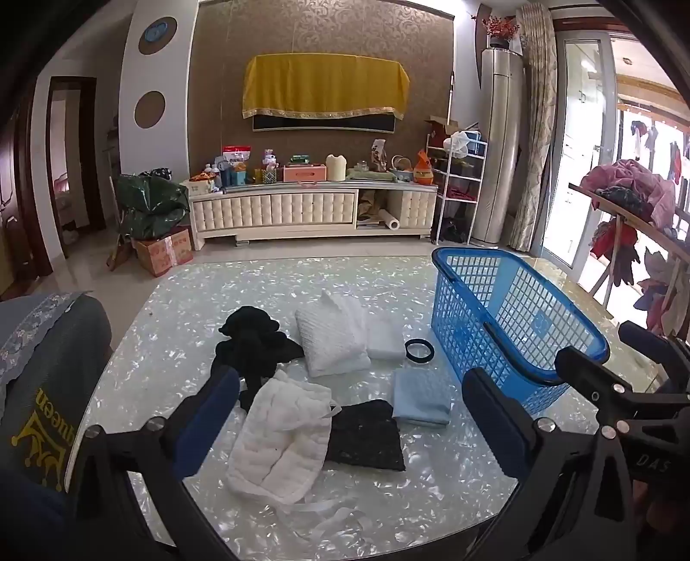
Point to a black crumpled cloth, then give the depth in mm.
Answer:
[255,345], 313 mm

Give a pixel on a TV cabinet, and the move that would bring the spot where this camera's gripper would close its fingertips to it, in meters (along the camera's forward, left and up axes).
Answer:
(311, 212), offset (1.498, 0.237, 0.529)

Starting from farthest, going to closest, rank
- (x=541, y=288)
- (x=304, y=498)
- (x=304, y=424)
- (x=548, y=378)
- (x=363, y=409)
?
(x=541, y=288), (x=363, y=409), (x=304, y=424), (x=304, y=498), (x=548, y=378)

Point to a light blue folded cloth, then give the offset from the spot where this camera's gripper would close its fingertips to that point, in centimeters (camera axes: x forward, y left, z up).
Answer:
[420,396], offset (17.1, -9.0, -9.8)

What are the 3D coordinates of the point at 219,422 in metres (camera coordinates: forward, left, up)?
(0.081, 0.048, -0.049)

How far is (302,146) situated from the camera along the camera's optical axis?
164.1 centimetres

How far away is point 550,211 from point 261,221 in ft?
7.316

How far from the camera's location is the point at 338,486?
0.686 ft

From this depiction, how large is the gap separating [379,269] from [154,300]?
492mm

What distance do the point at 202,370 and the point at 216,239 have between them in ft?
5.464

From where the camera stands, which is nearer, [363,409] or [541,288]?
[363,409]

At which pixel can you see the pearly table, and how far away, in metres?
(172, 337), 0.360 metres

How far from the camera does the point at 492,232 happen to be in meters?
1.852

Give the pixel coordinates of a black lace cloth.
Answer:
[367, 436]

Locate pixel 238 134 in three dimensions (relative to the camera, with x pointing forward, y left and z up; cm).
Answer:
(151.9, 77.7, 109.1)

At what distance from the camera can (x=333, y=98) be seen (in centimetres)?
145.5

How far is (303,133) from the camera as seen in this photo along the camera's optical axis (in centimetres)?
159.4

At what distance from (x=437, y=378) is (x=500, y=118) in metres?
2.004

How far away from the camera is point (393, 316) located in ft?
1.464

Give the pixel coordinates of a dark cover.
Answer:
(47, 367)

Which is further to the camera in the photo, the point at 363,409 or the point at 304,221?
the point at 304,221

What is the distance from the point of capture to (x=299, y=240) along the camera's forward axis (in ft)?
5.710

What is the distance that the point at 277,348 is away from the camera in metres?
0.339
